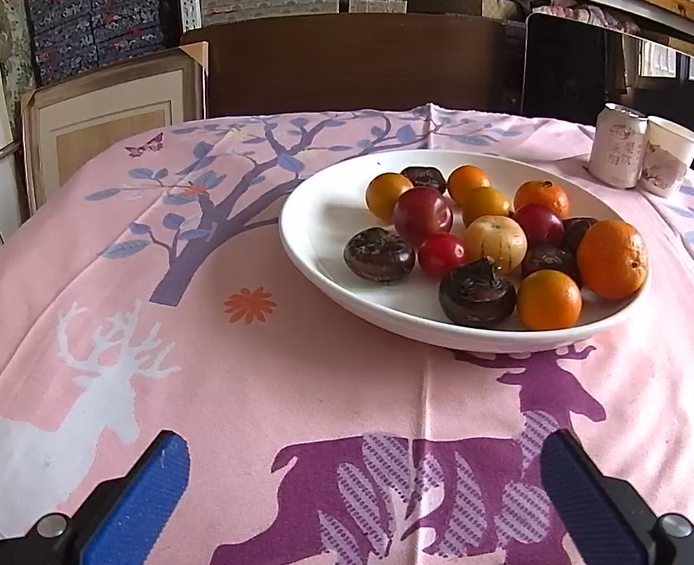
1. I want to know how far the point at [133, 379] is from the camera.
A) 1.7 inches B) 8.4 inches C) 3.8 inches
B)
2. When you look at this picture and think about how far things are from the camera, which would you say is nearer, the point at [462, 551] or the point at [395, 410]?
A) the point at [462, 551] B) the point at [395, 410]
A)
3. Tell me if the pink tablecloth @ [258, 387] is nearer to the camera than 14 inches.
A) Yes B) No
A)
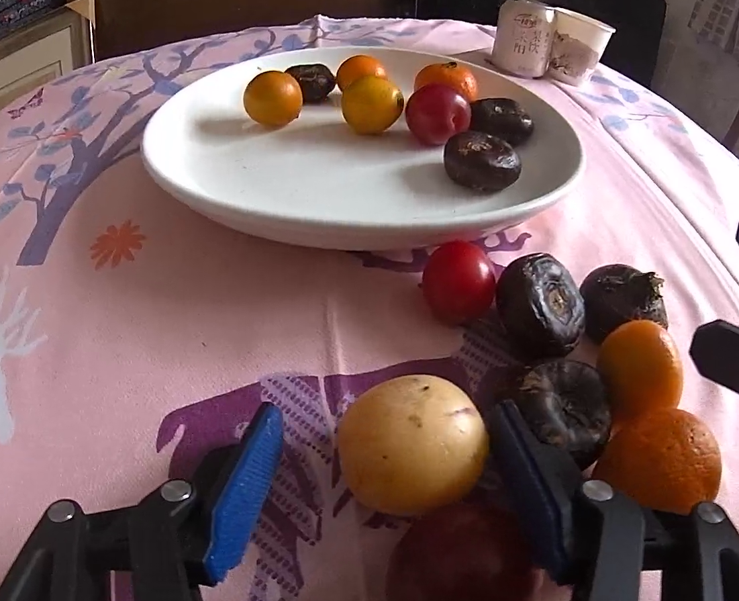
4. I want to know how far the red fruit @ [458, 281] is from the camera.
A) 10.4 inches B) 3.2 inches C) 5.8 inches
C)
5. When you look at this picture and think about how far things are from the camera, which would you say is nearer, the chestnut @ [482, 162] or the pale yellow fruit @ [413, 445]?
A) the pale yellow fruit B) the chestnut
A)
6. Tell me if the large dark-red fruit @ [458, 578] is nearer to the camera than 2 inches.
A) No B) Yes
A)
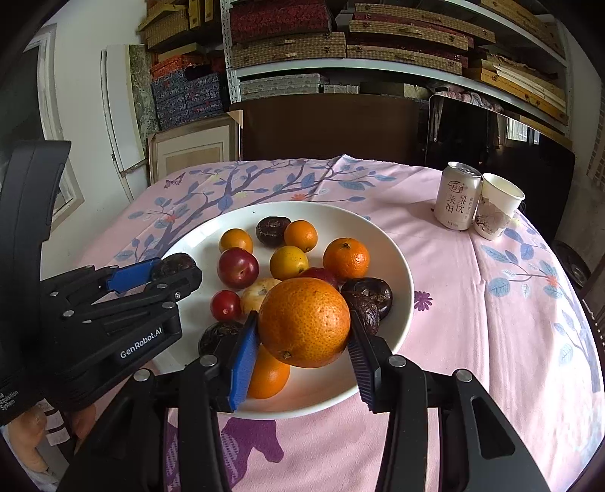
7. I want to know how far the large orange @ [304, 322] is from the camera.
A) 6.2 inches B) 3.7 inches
B)
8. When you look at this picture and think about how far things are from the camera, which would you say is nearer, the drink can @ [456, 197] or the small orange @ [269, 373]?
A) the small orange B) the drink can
A)
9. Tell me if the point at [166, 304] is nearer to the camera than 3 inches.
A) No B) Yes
A)
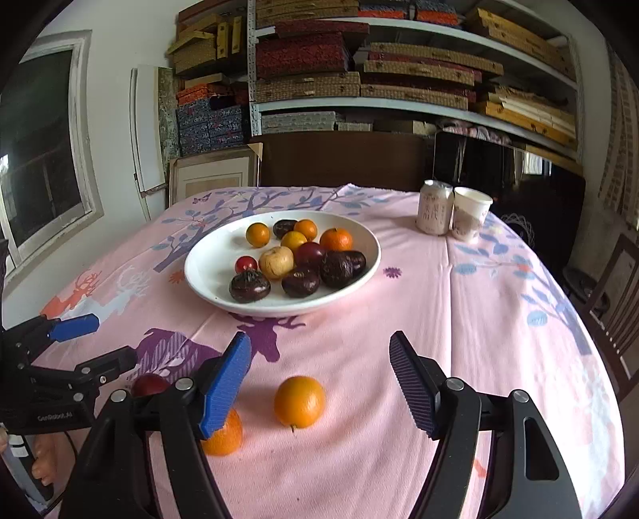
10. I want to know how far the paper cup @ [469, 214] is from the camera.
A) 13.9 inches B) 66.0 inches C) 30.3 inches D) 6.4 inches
A)
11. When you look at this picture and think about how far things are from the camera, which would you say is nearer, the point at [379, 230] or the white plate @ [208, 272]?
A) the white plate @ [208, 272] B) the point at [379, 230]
A)
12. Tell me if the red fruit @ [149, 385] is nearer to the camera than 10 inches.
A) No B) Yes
B)
